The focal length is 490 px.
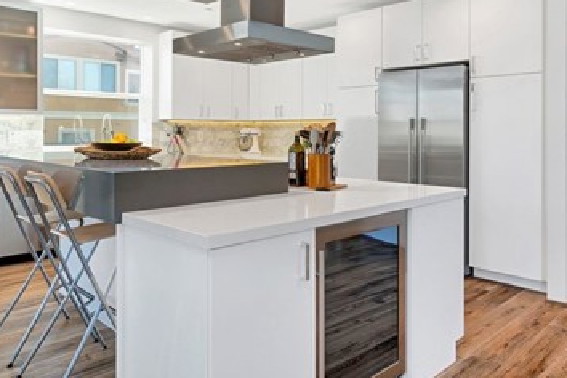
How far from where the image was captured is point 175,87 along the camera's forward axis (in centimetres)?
552

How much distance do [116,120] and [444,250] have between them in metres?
4.48

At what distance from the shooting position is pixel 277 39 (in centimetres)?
257

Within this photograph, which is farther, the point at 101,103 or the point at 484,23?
the point at 101,103

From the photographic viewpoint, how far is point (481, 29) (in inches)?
135

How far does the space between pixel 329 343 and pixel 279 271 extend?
0.45 m

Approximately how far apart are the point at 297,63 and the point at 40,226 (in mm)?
3286

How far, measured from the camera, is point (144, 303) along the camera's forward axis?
1808mm

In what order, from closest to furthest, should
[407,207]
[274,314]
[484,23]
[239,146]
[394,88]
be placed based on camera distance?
[274,314]
[407,207]
[484,23]
[394,88]
[239,146]

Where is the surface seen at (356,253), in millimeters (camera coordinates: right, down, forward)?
(299, 254, 1966)

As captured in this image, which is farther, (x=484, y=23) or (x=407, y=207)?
(x=484, y=23)

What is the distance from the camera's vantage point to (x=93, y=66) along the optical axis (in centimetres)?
565

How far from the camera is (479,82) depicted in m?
3.51

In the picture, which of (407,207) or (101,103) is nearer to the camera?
(407,207)

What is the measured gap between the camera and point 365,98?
14.5 feet

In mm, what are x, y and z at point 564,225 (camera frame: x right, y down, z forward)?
(1895, 252, 3072)

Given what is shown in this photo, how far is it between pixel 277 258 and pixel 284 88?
4165mm

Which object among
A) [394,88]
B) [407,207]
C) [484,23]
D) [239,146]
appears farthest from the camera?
[239,146]

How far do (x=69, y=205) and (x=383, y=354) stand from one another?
4.76 ft

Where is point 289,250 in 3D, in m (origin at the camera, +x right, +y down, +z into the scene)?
(0.03, 0.20, 1.67)

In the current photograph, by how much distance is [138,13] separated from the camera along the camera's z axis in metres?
5.17

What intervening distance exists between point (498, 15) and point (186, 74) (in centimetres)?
349

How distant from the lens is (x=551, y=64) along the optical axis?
302cm
